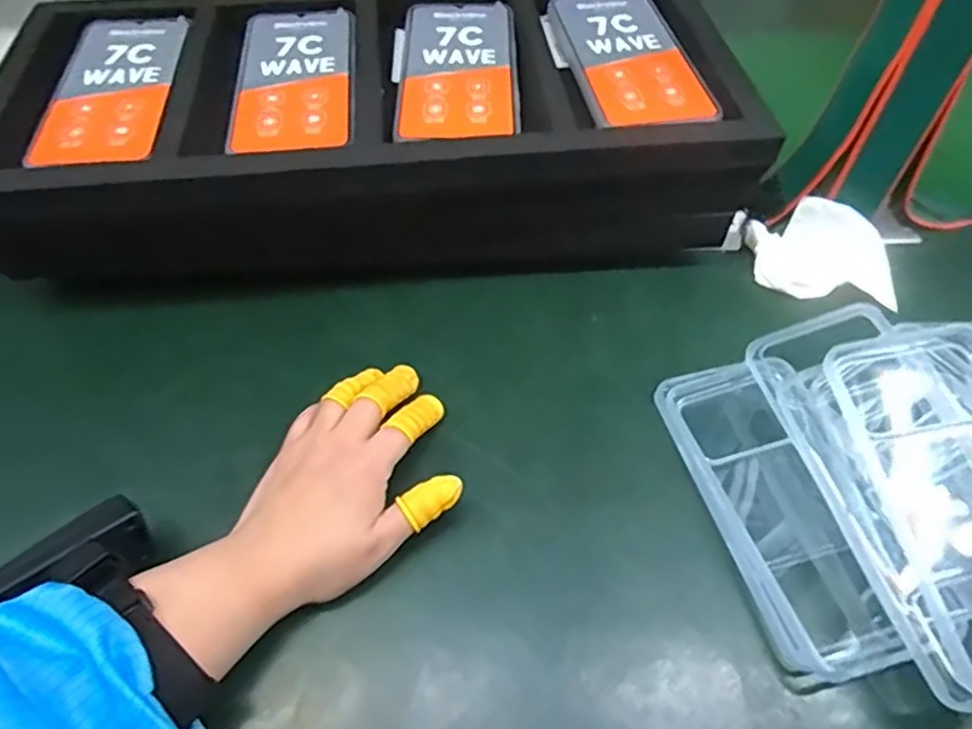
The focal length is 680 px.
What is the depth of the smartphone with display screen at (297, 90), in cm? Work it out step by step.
Opposite edges: (289, 13), (289, 151)
True span ≈ 9.2 cm
Span in pixels = 151 − 13 = 138 px
Depth = focal length × true span ÷ span in pixels = 680 × 9.2 ÷ 138 = 45.3 cm
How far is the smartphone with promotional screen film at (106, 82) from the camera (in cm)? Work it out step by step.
Opposite edges: (23, 165), (189, 21)
True span ≈ 14.5 cm
Span in pixels = √((189 − 23)² + (165 − 21)²) = 220 px
Depth = focal length × true span ÷ span in pixels = 680 × 14.5 ÷ 220 = 44.8 cm
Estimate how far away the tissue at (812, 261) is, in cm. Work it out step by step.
Opposite edges: (744, 239), (888, 259)
True span ≈ 10.0 cm
Span in pixels = √((888 − 744)² + (259 − 239)²) = 145 px
Depth = focal length × true span ÷ span in pixels = 680 × 10.0 ÷ 145 = 46.9 cm
